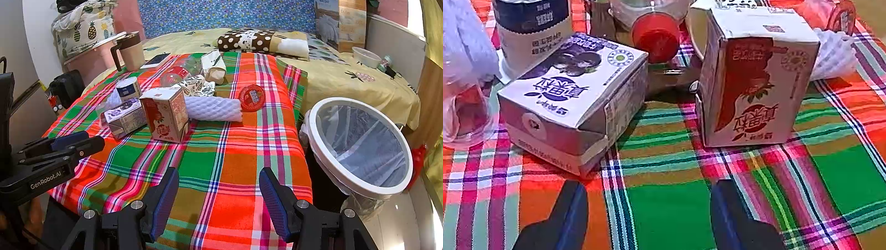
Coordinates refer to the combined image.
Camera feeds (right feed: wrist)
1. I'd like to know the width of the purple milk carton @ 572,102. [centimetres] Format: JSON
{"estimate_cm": 7.6}
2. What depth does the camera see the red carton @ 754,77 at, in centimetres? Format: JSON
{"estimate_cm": 18.7}
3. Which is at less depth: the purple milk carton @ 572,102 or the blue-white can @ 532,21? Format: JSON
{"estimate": "purple milk carton"}
